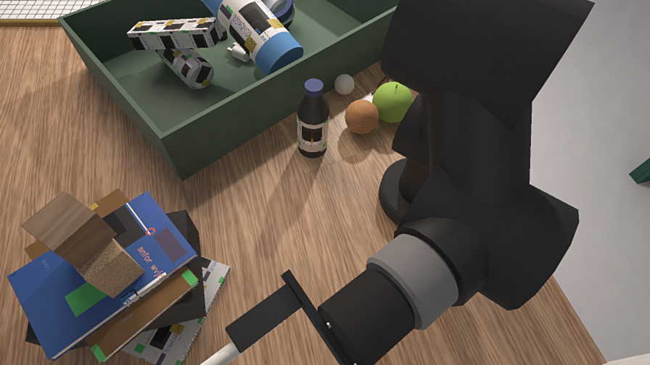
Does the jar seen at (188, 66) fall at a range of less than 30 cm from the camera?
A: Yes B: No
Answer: B
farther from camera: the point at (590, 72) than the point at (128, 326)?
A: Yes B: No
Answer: A
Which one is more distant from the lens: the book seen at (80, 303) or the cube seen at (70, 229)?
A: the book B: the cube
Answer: A
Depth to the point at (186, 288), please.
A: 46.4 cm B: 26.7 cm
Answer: A
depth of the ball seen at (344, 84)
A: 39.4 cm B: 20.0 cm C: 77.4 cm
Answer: C
